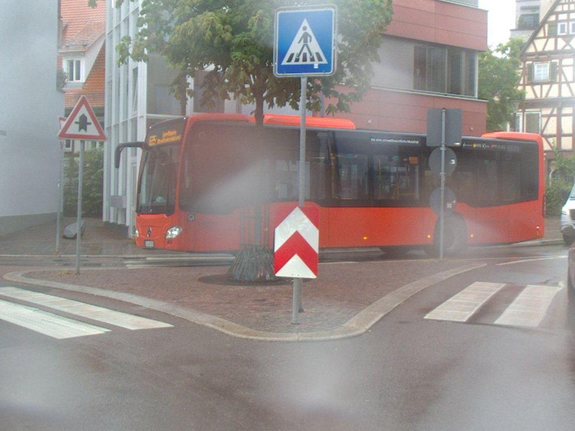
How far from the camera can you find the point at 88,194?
32.3m

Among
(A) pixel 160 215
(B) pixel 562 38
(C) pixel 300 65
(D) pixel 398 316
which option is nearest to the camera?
(D) pixel 398 316

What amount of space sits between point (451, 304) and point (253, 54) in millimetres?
4562

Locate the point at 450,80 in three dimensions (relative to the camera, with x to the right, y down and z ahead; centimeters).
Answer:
(579, -459, 2887)

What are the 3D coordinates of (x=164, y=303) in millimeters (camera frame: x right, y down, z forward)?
(-1594, 1087, 10807)

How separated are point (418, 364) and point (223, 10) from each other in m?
7.38

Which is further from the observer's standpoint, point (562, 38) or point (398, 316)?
point (562, 38)

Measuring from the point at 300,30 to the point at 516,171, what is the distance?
12823mm

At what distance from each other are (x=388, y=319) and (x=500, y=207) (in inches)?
470

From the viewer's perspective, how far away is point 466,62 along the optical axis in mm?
27712

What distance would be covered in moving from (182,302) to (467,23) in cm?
1950

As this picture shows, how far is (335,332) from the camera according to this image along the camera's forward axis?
29.2ft

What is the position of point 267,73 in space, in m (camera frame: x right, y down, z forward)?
(-0.29, -2.00, 12.13)

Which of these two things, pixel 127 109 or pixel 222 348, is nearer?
pixel 222 348

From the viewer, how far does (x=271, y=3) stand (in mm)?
11900

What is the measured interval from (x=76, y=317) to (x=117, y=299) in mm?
1733

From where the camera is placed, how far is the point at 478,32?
2762cm

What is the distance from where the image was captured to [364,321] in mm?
9004

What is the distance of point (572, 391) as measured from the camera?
870 cm

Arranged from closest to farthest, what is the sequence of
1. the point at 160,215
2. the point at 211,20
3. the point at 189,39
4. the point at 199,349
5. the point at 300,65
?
the point at 199,349 → the point at 300,65 → the point at 211,20 → the point at 189,39 → the point at 160,215

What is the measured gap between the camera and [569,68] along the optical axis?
48.9 metres

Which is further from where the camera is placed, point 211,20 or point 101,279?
point 101,279

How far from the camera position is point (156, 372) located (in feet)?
22.7
